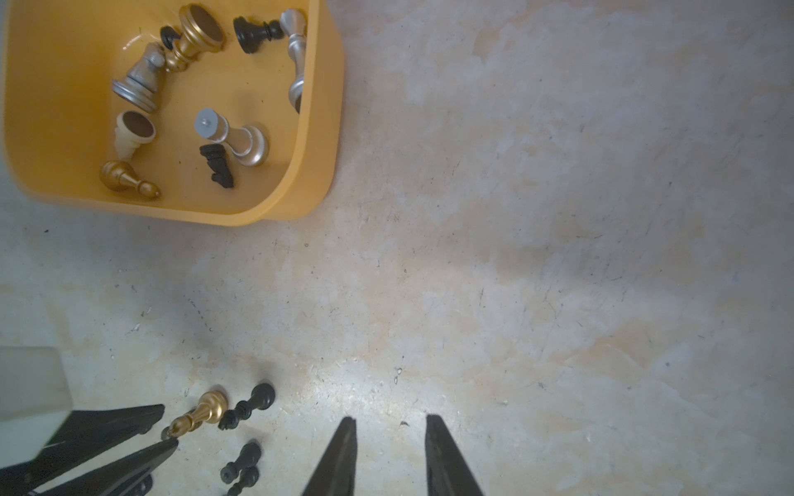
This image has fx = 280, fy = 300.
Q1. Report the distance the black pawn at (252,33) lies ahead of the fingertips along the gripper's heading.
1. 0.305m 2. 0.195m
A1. 2

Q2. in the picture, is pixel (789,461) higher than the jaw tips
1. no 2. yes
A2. 1

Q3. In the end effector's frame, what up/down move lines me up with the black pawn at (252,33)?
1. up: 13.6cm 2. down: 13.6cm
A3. 1

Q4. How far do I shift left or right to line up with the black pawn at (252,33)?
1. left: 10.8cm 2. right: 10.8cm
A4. 1

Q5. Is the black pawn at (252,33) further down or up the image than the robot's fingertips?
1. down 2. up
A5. 2

